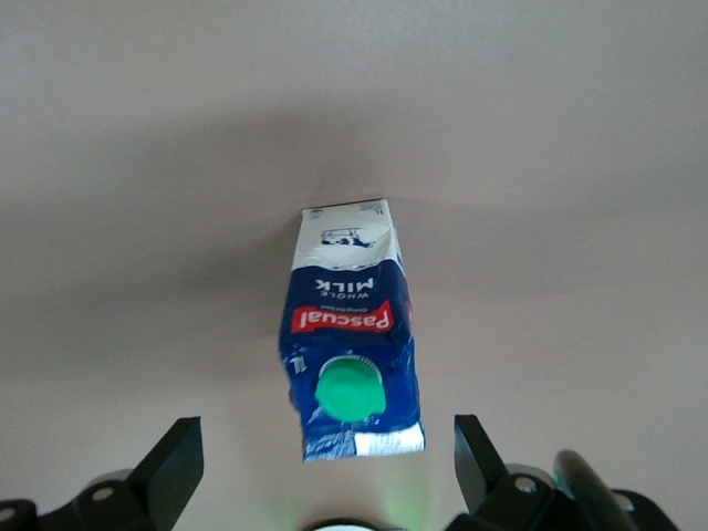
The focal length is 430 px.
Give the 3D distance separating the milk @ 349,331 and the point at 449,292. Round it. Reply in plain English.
In the real scene, the milk @ 349,331 and the point at 449,292 are separated by 8 inches, point to point.

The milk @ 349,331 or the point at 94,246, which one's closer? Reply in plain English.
Of the point at 94,246 and the milk @ 349,331, the one in front from the camera's view is the milk @ 349,331.

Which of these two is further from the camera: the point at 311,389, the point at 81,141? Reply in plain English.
Of the point at 311,389 and the point at 81,141, the one with the larger depth is the point at 81,141.

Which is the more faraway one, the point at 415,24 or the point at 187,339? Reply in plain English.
Between the point at 415,24 and the point at 187,339, the more distant from the lens is the point at 187,339.

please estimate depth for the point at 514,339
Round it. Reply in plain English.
The range from the camera to the point at 514,339 is 18 inches.

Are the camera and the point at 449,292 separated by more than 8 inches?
yes

